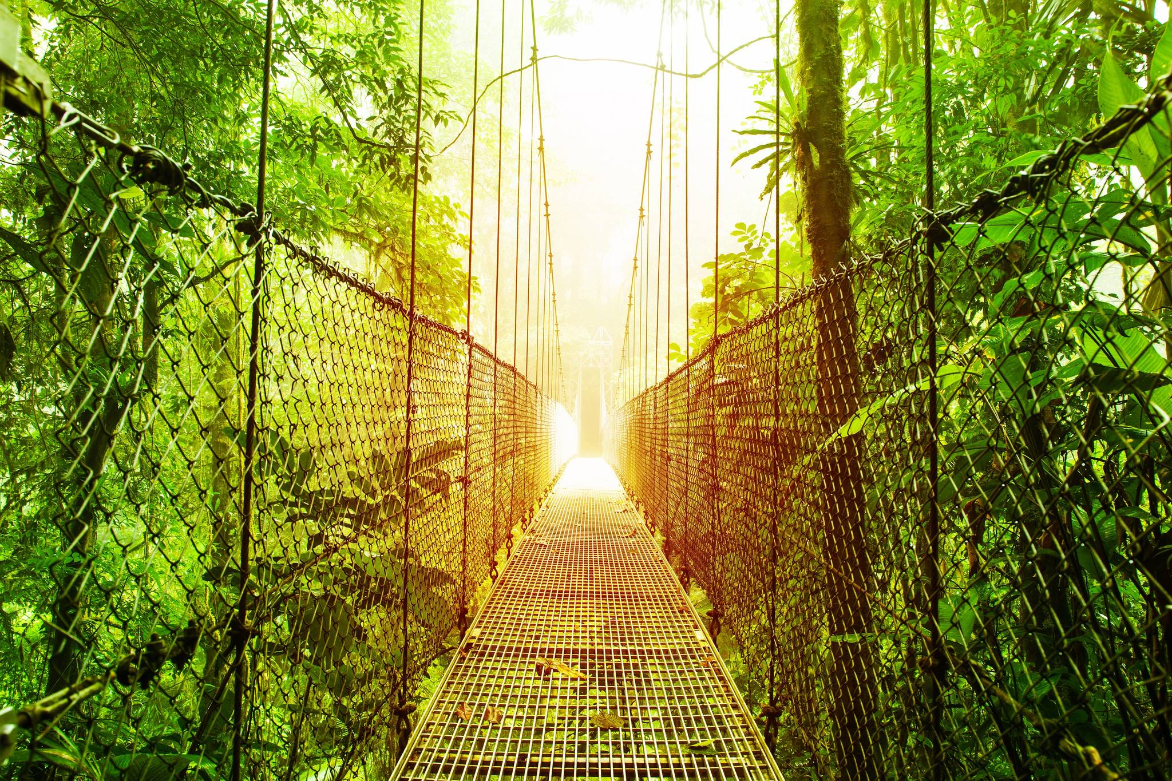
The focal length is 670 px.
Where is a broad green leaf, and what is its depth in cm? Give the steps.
Location: (1118, 98)
Edges: (1103, 55), (1151, 174)
Size in pixels = √((1151 - 1103)² + (174 - 55)²) = 128 px
Real size ≈ 38.0 cm
Distance from the camera = focal length × real size / size in pixels = 670 × 38.0 / 128 = 198.9 cm
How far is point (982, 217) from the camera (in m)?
2.08
